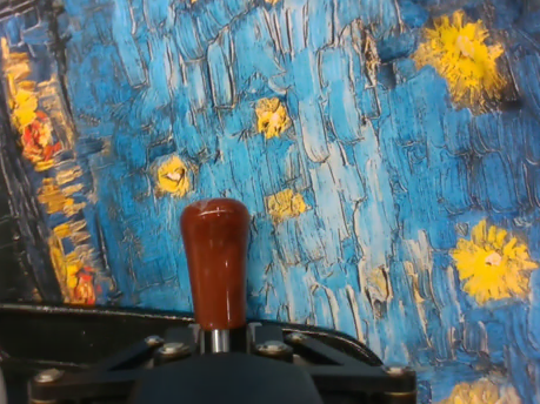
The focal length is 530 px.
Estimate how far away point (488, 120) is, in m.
0.306
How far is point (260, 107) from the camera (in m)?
0.326
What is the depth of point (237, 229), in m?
0.295
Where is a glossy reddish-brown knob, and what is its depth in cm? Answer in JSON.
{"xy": [214, 221], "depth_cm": 29.1}
